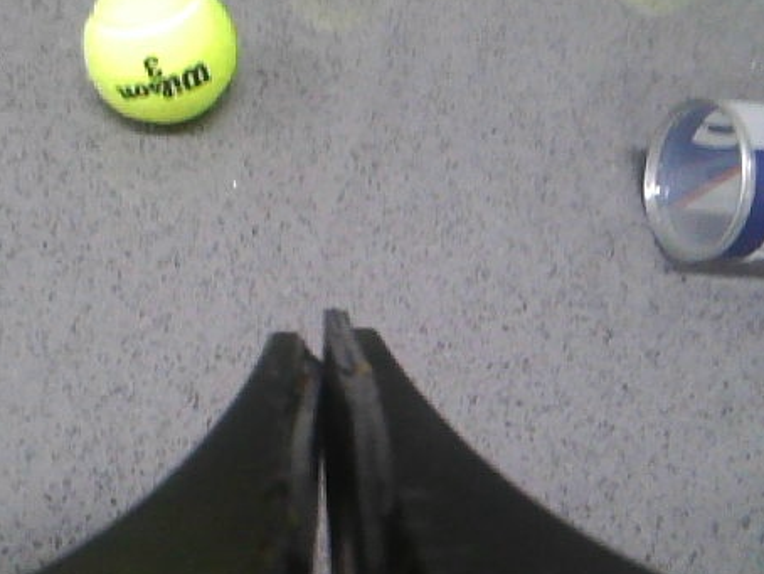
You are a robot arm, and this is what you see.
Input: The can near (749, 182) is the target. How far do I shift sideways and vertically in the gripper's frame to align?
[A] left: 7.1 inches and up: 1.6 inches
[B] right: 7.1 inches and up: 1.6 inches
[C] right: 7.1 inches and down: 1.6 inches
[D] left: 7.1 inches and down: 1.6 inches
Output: C
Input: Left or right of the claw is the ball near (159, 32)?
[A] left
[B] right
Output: A
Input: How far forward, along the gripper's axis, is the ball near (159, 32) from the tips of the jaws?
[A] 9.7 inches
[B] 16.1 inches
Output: A
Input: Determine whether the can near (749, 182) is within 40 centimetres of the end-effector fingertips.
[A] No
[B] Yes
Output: B
